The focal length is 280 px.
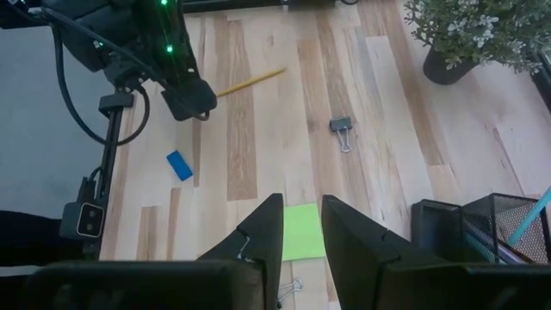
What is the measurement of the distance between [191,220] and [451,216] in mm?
368

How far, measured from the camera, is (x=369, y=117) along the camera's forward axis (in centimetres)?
47.1

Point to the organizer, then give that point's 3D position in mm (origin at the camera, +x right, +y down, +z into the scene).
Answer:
[482,228], at (249, 87, 333)

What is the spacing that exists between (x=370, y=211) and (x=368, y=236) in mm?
364

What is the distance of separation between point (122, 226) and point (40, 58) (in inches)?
70.94

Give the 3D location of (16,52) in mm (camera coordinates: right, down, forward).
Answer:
(-1540, -613, 1644)

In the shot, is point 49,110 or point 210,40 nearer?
point 210,40

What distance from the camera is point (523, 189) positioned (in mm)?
415

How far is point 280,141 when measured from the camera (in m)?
0.459

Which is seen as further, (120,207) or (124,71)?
(120,207)

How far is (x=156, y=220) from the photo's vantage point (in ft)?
1.363

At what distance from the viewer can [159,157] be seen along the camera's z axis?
0.455 metres

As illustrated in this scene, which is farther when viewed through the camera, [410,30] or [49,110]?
[49,110]

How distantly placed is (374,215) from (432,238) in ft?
0.260

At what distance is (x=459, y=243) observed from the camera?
36.3 cm

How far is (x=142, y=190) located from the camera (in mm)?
434

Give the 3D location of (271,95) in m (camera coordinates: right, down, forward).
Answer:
(-0.008, -0.108, 0.495)

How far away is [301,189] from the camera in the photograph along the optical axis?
42.7 centimetres
